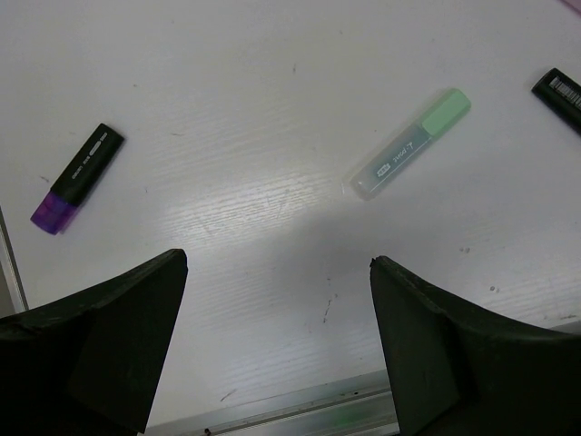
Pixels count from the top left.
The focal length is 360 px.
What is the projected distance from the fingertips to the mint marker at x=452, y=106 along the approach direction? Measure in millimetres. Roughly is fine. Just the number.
173
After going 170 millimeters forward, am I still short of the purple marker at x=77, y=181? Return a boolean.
false
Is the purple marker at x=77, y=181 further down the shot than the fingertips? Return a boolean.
false
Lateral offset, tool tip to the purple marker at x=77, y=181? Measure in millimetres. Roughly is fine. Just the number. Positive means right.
-177
